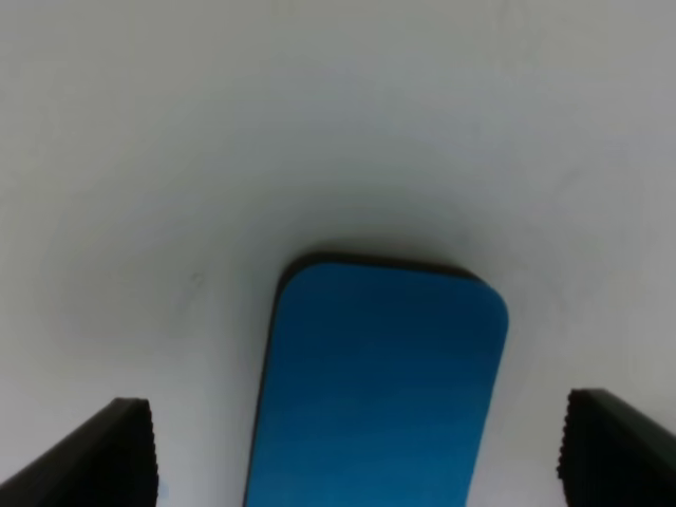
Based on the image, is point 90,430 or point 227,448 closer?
point 90,430

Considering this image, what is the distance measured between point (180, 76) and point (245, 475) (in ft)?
0.35

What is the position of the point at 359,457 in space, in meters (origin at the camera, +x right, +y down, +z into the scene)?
(0.006, 0.054, 0.170)

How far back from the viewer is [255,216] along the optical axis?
162mm

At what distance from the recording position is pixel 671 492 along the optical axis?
0.08 m

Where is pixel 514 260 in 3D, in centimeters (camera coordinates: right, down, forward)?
(4.7, 0.2, 17.2)

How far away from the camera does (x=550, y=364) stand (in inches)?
7.07

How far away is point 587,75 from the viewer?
0.536ft

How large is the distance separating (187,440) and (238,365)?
0.03 m

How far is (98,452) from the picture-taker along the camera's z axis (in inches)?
3.77

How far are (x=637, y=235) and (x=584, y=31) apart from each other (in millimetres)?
55

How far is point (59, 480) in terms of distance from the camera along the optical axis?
8.6cm

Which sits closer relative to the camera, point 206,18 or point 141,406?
point 141,406

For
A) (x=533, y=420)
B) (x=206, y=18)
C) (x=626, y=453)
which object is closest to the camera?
(x=626, y=453)

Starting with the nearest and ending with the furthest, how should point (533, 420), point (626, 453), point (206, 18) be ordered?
point (626, 453)
point (206, 18)
point (533, 420)

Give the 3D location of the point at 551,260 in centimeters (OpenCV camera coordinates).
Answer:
(5.7, 0.2, 17.3)

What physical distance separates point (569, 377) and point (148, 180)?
0.12 meters

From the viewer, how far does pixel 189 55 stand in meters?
0.15

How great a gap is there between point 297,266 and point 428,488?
70mm

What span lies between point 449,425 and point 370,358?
0.096ft

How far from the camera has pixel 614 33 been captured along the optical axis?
0.529 ft

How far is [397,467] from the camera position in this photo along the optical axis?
172mm

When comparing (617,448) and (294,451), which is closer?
(617,448)
